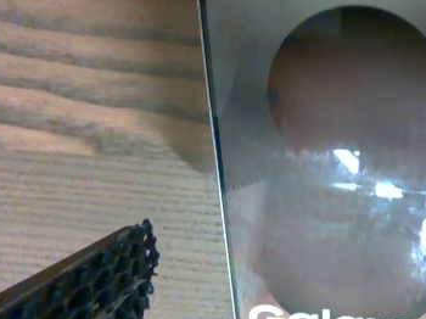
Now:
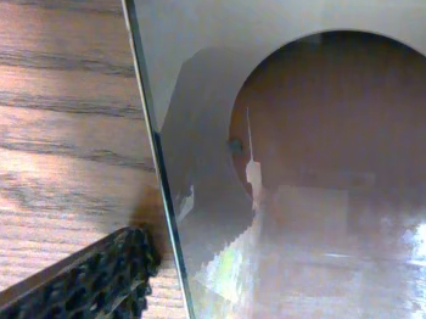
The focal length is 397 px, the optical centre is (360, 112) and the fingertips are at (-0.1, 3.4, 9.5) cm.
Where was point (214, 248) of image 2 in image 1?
[251, 182]
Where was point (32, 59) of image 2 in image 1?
[120, 32]
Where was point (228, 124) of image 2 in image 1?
[267, 80]
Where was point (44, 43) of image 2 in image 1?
[131, 20]
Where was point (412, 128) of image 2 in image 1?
[405, 86]
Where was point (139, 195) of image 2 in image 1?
[192, 142]
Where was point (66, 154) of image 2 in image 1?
[137, 107]
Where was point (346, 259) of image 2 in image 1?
[353, 190]
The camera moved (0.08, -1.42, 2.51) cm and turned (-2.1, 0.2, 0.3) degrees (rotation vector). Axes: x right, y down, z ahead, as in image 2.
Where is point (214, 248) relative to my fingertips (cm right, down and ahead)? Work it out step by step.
Match in image 1: (251, 182)
Lens distortion: small
Corrected for the turn = (251, 182) rotated by (2.1, -0.2, -0.3) degrees = (250, 168)
Disparity in y = 168 - 248 = -80 px
Pixels from centre = 168 - 112 = 56 px
Depth = (focal length * move down - pixels from centre * move ahead) / disparity = (397 * (-1.42) - 56 * 2.51) / (-80) = (-563.74 - 140.56) / (-80) = -704.3 / (-80) = 8.8 cm
Right of the camera = (x - centre x) * depth / focal length = (214 - 360) * 8.8 / 397 = -3.2 cm
Down from the camera = (y - centre y) * depth / focal length = (248 - 112) * 8.8 / 397 = 3.0 cm
From the fingertips = (right, down, depth) - fingertips = (-3.2, 3.0, 8.8) - (-0.1, 3.4, 9.5) = (-3.1, -0.4, -0.7) cm
Between the fingers? maybe
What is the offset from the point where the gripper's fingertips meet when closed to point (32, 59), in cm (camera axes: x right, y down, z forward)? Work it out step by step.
Match in image 1: (120, 32)
Lens distortion: small
Corrected for the turn = (120, 32) rotated by (2.1, -0.2, -0.3) degrees = (116, 18)
Disparity in x = 116 - 32 = 84 px
Pixels from centre = 116 - 360 = -244 px
Depth = (focal length * move right - pixels from centre * move ahead) / disparity = (397 * 0.08 - (-244) * 2.51) / 84 = (31.76 - (-612.44)) / 84 = 644.2 / 84 = 7.7 cm
Right of the camera ~ -6.5 cm
Down from the camera ~ -1.0 cm
From the fingertips = (right, down, depth) - fingertips = (-6.5, -1.0, 7.7) - (-0.1, 3.4, 9.5) = (-6.4, -4.4, -1.8) cm
Between the fingers? no
